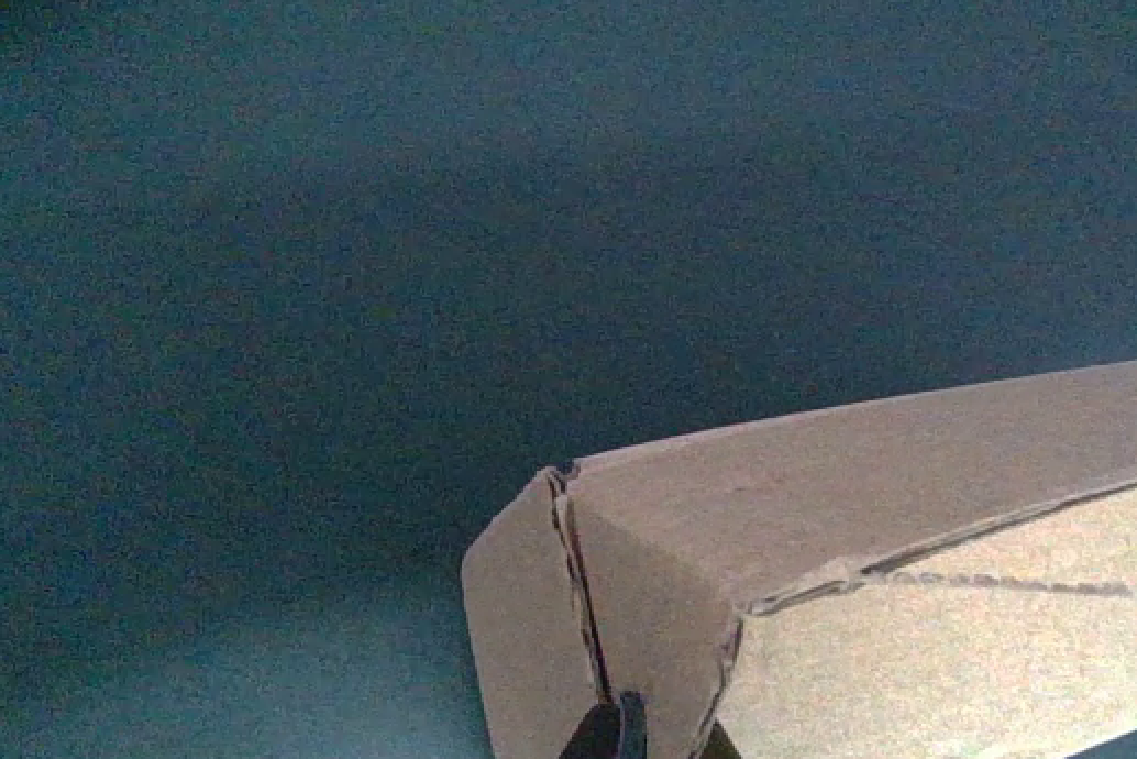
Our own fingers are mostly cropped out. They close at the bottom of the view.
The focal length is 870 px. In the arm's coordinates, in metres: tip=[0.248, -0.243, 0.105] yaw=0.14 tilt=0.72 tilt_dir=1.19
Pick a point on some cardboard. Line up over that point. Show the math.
Cardboard: pixel (929, 526)
Going straight down, the gripper lands at: (503, 687)
Error right in the picture ≈ 0.023 m
Error up in the picture ≈ 0.024 m
Picture right, in the arm's axes = (cos(yaw), sin(yaw)) = (cos(0.14), sin(0.14)) = (0.990, 0.140)
Picture up, in the arm's axes = (-sin(yaw), cos(yaw)) = (-0.140, 0.990)
Move = error right × picture right + error up × picture up = 0.023 × (0.990, 0.140) + 0.024 × (-0.140, 0.990) = (0.019, 0.027) m
Target = tip + move = (0.248, -0.243) + (0.019, 0.027) = (0.267, -0.216) m
Distance to move = √(0.019² + 0.027²) = 0.033 m
Already lined up (within 0.02 m)? 0.033 ≥ 0.02, so no
